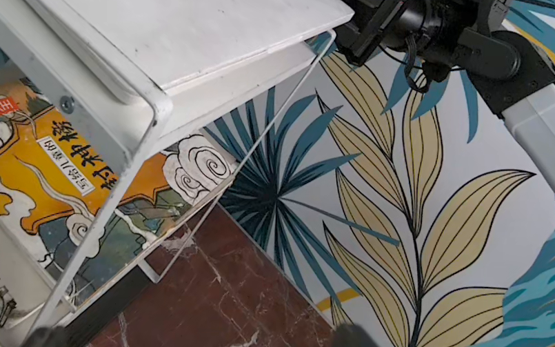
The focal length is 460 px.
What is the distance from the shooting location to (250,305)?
695 mm

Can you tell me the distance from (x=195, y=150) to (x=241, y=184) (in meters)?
0.397

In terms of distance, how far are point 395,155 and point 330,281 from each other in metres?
0.236

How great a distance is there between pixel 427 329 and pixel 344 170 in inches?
9.75

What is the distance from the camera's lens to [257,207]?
0.855 m

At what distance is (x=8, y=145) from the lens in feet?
1.033

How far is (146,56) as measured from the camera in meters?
0.191

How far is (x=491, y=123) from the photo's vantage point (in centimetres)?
67.2

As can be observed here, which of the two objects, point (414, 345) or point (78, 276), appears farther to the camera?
point (414, 345)

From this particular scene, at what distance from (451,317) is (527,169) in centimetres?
23.4

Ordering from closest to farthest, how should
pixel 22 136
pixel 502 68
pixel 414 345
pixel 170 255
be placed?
1. pixel 22 136
2. pixel 502 68
3. pixel 170 255
4. pixel 414 345

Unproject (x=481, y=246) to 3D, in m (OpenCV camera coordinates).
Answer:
(0.271, 0.085, 0.726)

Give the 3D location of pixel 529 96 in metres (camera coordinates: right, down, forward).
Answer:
(0.216, -0.068, 0.449)

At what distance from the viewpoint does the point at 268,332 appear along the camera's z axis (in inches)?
26.92

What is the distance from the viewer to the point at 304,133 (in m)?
0.777

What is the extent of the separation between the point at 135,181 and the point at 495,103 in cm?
33.3

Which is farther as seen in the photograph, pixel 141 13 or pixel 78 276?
pixel 78 276

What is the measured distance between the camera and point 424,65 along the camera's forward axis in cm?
52.6

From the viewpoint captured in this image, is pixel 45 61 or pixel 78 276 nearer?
pixel 45 61

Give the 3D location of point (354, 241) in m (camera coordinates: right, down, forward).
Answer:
(0.113, 0.094, 0.800)

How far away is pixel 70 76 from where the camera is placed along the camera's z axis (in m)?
0.184

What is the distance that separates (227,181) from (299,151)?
0.322 meters

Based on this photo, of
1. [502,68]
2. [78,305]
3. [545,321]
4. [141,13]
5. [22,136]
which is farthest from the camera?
[545,321]
